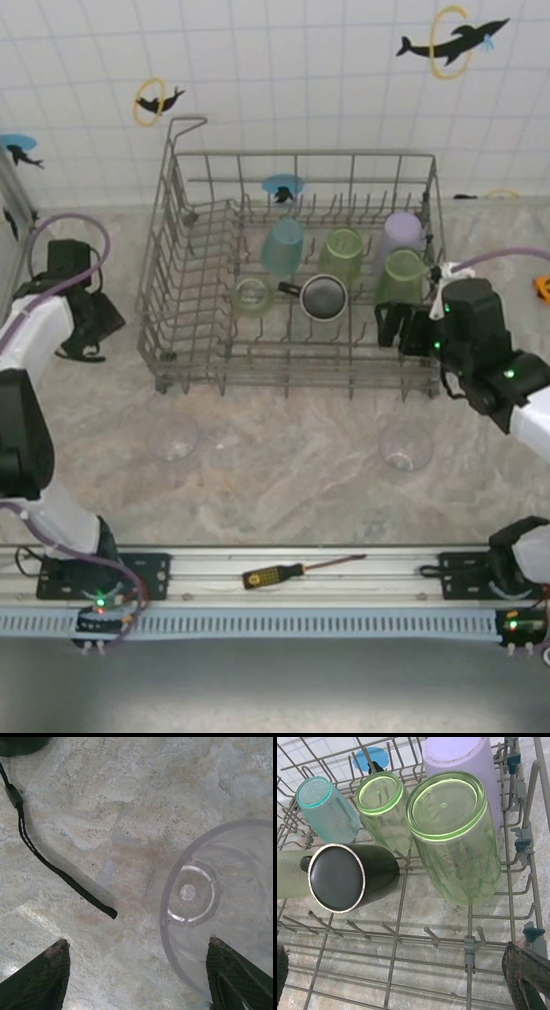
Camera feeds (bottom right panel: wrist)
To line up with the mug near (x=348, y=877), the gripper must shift left.
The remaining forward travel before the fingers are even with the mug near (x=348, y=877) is 147 mm.
